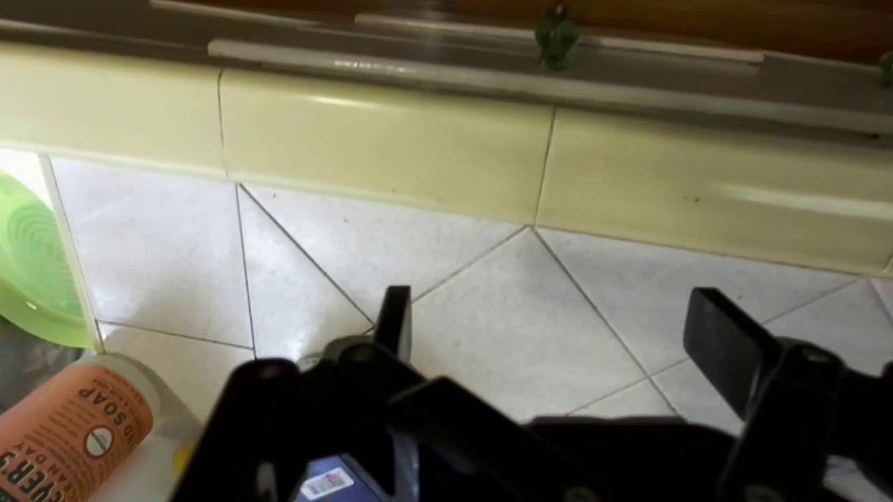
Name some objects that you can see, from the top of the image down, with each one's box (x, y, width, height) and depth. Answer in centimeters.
1. green plastic plate: [0, 172, 93, 176], 48.9 cm
2. orange soap bottle: [0, 355, 159, 147], 28.1 cm

